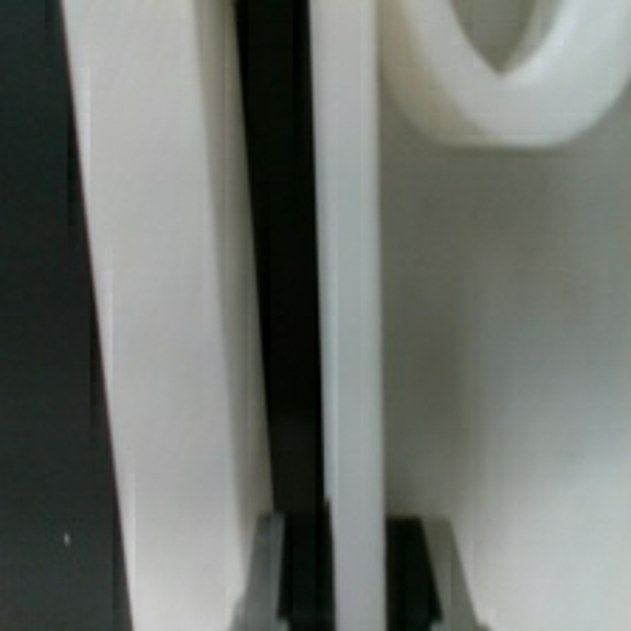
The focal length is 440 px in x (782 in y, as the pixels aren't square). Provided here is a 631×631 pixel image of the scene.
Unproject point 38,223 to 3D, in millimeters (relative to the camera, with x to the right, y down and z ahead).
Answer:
(-65, -11, 103)

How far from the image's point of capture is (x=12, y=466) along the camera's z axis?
0.109 metres

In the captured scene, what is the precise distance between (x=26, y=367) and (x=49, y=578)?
0.102 ft

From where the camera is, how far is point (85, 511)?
0.362 ft

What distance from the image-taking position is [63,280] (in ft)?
0.341

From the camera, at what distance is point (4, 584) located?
0.113 meters

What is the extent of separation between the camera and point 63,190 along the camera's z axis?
10.2 centimetres

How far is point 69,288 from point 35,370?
0.048 feet

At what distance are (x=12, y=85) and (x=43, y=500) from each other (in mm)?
56

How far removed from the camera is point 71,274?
0.340 ft

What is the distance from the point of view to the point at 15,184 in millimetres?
102

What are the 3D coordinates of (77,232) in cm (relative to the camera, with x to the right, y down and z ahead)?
(-5.6, -1.0, 10.3)

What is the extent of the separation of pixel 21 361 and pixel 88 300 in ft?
0.063

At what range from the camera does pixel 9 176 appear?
0.102 metres

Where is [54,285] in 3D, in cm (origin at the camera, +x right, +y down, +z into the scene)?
(-6.2, -0.3, 10.4)

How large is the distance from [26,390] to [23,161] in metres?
0.030

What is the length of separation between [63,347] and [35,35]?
4.0cm

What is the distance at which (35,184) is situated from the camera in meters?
0.102
